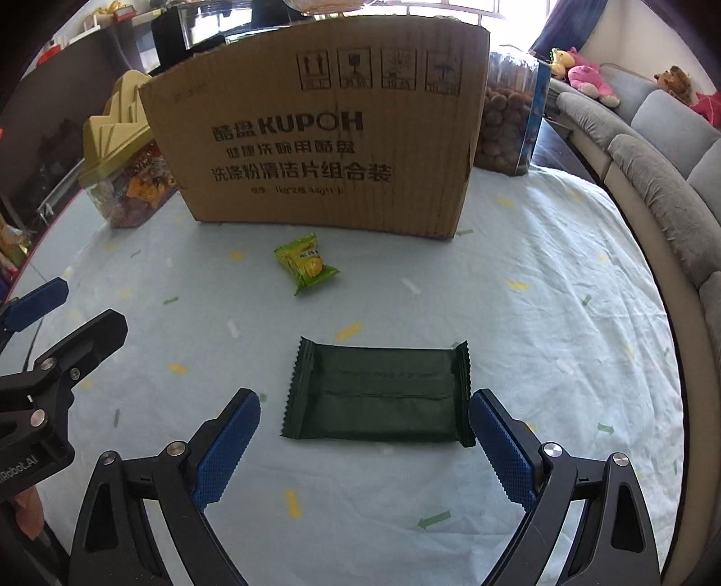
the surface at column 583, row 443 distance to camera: 0.109 m.
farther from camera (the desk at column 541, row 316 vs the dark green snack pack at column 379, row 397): The desk.
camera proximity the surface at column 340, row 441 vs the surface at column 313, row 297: The surface at column 340, row 441.
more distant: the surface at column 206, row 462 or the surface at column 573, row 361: The surface at column 573, row 361.
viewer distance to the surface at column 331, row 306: 0.168 m.
